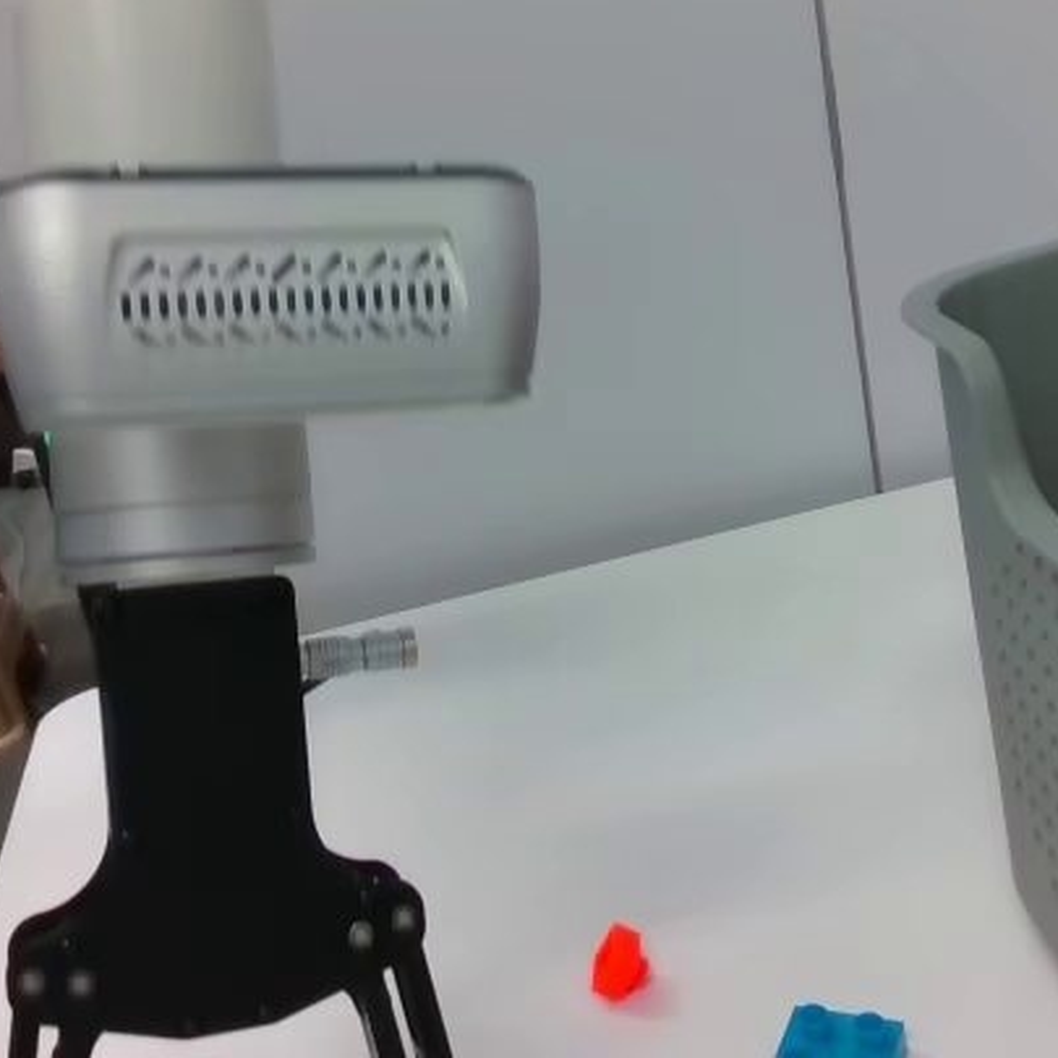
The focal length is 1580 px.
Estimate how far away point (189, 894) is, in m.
0.358
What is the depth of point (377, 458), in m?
0.786
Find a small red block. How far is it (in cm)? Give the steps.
Location: (620, 965)
Edge pixels: (606, 998), (639, 933)
Apparent size = √((639 − 606)² + (998 − 933)²) = 73 px
Physical size ≈ 2.1 cm
Distance from the camera = focal length × physical size / apparent size = 1580 × 2.1 / 73 = 45.5 cm
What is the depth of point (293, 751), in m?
0.366
